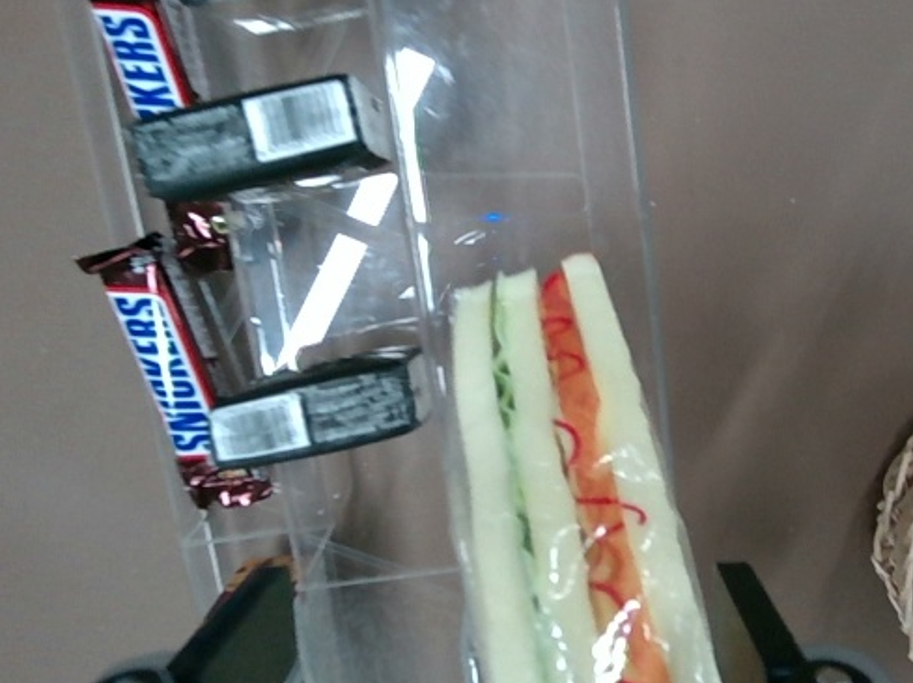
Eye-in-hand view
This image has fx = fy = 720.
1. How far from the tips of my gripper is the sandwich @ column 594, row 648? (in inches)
1.1 inches.
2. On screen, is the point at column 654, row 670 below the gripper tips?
Yes.
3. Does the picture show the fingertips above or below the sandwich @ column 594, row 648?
Above.
